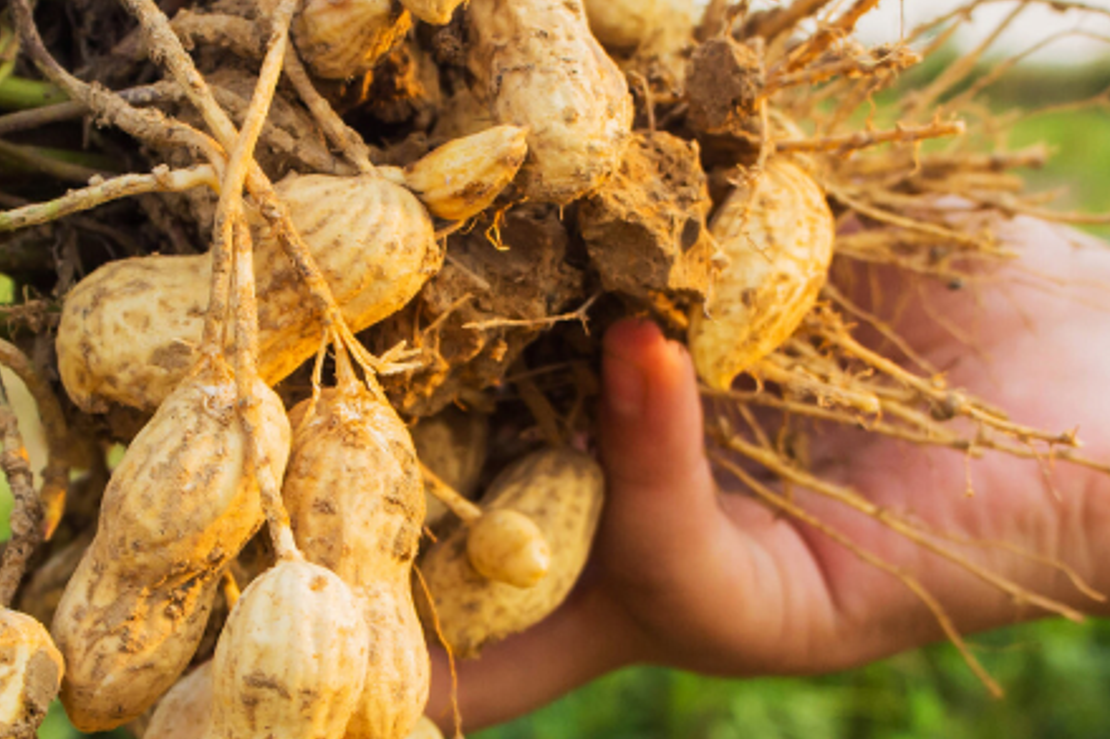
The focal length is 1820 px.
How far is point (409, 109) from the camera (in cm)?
22.4
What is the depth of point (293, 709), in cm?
17.2
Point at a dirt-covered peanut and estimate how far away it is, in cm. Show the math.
Location: (291, 321)
Opposite edges: (56, 364), (432, 220)
Apparent span = sqrt((432 - 56)^2 + (364 - 220)^2) = 403 px
Actual span ≈ 4.3 cm
Distance = focal length * actual span / apparent span = 1820 * 4.3 / 403 = 19.4 cm
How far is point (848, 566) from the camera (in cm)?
34.1
